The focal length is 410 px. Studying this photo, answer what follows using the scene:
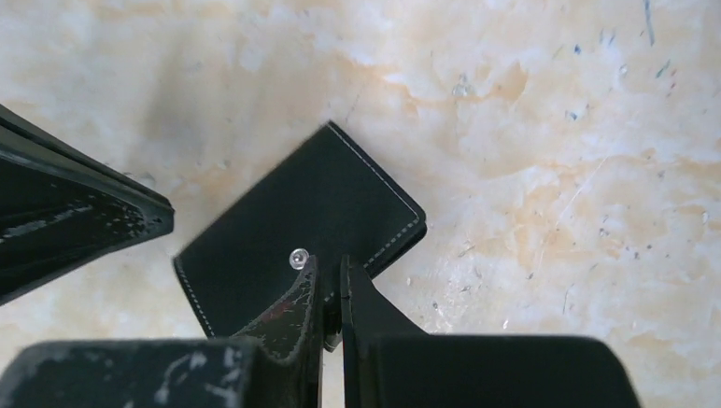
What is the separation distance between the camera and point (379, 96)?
20.9 cm

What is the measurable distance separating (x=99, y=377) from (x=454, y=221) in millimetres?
189

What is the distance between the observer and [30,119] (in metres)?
0.209

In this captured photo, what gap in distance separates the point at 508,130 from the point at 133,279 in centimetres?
20.9

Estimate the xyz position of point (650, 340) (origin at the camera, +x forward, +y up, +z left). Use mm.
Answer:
(205, -69, -146)

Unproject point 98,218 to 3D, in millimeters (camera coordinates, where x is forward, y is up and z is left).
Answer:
(146, -6, 98)

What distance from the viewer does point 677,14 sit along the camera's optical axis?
8.24 inches

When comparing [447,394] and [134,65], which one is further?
[134,65]

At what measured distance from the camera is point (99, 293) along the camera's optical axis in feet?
0.677

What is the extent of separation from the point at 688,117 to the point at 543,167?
7.8 centimetres

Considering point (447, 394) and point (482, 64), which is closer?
point (447, 394)

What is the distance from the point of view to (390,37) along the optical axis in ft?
0.687

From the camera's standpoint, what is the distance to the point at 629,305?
0.206 metres

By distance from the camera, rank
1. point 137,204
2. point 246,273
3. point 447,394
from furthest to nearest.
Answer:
point 246,273
point 137,204
point 447,394

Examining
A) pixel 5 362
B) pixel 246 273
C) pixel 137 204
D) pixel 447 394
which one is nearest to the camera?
pixel 447 394

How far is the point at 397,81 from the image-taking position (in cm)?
20.9

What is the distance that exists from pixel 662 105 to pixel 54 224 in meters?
0.276

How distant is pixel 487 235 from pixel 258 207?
0.378 ft

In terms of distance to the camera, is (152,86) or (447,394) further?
(152,86)

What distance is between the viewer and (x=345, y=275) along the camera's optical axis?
11.9cm

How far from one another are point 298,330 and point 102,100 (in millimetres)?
197

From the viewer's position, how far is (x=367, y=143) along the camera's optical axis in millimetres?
208

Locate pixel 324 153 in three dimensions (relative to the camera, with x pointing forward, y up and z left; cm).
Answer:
(18.9, 2.4, 1.7)
